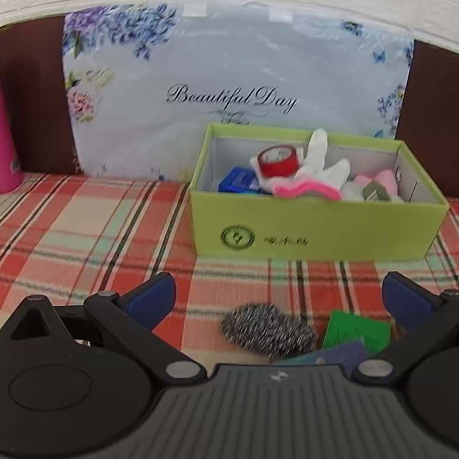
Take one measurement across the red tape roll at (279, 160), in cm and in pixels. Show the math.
True size: about 4.5 cm
Opposite edges: (259, 165), (297, 157)
Apparent size = sqrt((297 - 259)^2 + (165 - 157)^2) = 39 px
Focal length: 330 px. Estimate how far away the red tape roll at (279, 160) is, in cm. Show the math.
Depth = focal length * true size / apparent size = 330 * 4.5 / 39 = 38.1 cm
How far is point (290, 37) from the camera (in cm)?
38.1
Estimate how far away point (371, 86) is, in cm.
42.1
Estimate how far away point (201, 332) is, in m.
0.276
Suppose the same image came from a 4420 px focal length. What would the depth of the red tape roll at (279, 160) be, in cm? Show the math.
Depth = focal length * true size / apparent size = 4420 * 4.5 / 39 = 510.0 cm
